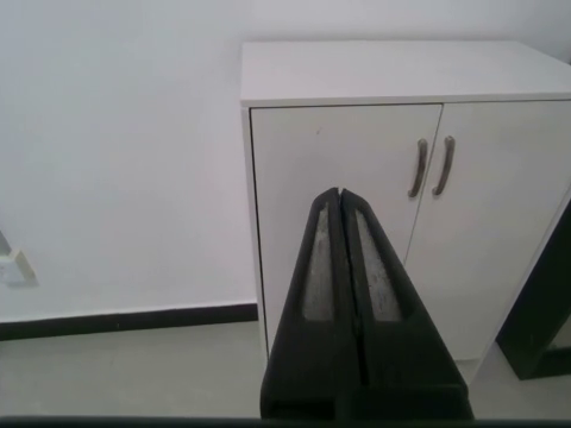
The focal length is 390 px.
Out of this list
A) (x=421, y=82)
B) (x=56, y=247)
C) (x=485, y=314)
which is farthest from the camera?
(x=56, y=247)

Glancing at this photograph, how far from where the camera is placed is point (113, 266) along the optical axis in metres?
0.929

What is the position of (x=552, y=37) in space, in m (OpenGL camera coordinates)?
(0.489, 0.324, -0.689)

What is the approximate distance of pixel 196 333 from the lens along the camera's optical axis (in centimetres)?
104.8

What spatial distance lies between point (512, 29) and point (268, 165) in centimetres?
53.8

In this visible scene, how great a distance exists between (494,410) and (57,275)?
3.481ft

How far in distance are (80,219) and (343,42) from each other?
63.1 centimetres

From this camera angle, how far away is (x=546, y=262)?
2.621 ft

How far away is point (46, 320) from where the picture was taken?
1.009 metres

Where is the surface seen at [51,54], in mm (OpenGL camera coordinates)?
(-372, 255, -648)

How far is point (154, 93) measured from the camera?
69.7 centimetres

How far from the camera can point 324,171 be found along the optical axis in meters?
0.499

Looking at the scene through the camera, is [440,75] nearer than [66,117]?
Yes

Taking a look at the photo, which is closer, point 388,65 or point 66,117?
point 388,65

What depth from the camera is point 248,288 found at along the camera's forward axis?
1006mm

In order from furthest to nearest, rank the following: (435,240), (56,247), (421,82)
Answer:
(56,247)
(435,240)
(421,82)

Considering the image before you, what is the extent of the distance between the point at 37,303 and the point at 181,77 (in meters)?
0.688

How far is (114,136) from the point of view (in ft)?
2.419

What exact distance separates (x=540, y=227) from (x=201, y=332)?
0.827 meters

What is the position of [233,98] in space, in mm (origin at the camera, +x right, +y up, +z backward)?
(-91, 207, -709)

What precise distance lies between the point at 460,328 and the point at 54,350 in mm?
980

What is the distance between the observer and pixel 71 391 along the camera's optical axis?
3.102 feet

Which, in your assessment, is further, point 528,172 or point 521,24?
point 521,24
